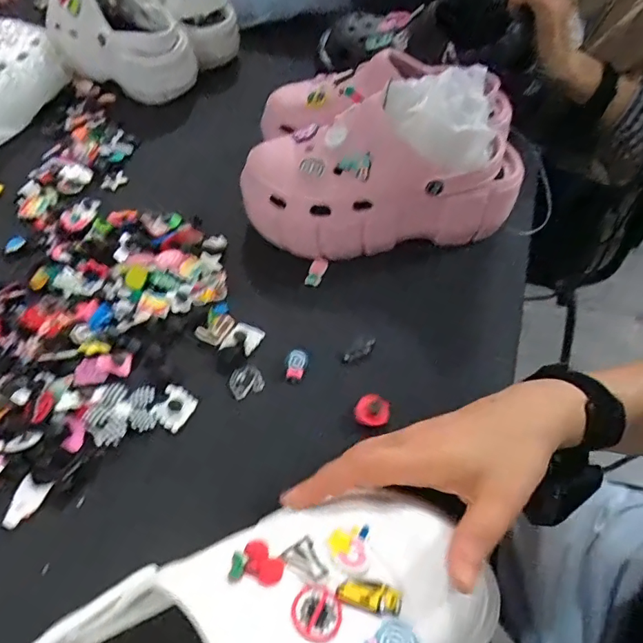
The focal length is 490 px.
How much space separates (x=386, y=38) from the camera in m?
0.58

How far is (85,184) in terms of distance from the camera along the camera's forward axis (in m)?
0.56

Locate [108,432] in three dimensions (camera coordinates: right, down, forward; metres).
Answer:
(-0.161, 0.084, 0.373)

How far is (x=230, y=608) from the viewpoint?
0.736ft

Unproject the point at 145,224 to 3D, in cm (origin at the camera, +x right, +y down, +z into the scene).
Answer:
(-17.9, -9.9, 50.3)

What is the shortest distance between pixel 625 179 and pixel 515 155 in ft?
1.09

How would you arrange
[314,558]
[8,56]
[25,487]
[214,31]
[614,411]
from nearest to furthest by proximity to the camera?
[314,558] → [614,411] → [25,487] → [8,56] → [214,31]

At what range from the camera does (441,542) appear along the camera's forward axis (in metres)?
0.26

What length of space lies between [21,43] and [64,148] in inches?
6.69

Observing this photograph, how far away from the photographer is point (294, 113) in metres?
0.52

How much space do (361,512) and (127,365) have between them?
240 millimetres

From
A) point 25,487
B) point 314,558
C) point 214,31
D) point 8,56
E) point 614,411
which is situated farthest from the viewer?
point 214,31

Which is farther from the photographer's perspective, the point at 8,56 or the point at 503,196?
the point at 8,56

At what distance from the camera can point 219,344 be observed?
0.43 meters

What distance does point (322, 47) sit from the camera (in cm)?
63.0

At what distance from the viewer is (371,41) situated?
1.993 feet

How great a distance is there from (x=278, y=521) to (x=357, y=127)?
12.77 inches

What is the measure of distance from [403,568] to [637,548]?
1.141 ft

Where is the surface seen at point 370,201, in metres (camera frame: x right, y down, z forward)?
(0.044, -0.106, 0.436)

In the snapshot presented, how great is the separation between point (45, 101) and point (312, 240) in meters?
0.45

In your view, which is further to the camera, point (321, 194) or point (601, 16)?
point (601, 16)

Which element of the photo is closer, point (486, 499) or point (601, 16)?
point (486, 499)

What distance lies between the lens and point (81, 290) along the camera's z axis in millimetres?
459
